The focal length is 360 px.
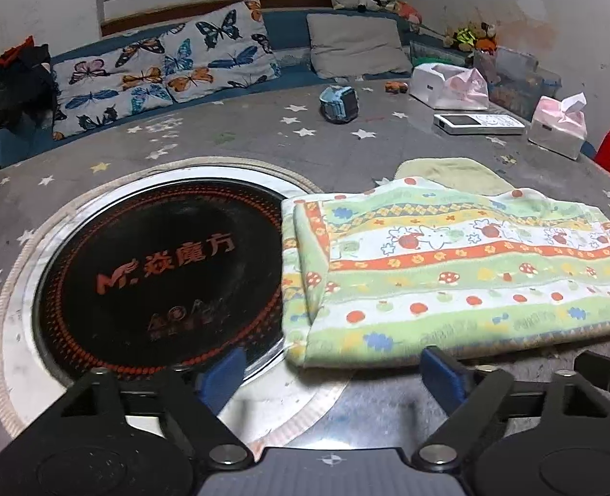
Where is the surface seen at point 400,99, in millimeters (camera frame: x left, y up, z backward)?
(-148, 237, -523)

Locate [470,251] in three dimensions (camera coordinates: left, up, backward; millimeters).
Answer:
(-108, -2, -219)

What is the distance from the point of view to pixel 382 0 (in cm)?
193.8

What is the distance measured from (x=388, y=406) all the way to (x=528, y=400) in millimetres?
101

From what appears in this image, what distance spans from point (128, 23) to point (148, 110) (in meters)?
0.785

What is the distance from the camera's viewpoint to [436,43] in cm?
179.8

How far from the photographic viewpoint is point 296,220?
256 mm

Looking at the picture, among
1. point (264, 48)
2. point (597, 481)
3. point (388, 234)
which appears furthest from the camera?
point (264, 48)

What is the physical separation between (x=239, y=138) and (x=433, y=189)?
236mm

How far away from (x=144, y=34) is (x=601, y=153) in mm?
2085

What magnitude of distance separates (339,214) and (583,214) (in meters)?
0.239

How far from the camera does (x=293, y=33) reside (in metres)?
1.722

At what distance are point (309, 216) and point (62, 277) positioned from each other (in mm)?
203

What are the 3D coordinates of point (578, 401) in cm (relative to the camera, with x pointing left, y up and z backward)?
(-7.0, -3.9, -6.6)

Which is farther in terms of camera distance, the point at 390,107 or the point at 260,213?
the point at 390,107

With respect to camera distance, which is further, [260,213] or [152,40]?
[152,40]

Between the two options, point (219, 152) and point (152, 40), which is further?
point (152, 40)

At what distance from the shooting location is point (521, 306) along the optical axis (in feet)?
0.584

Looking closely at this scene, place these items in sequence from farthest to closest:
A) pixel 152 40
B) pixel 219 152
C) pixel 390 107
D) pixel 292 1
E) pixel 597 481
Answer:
pixel 292 1, pixel 152 40, pixel 390 107, pixel 219 152, pixel 597 481

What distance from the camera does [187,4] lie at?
1714mm

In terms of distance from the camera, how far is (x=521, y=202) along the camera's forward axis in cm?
27.1

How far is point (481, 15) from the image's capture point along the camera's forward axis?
1.571 metres

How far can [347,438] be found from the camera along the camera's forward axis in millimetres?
152
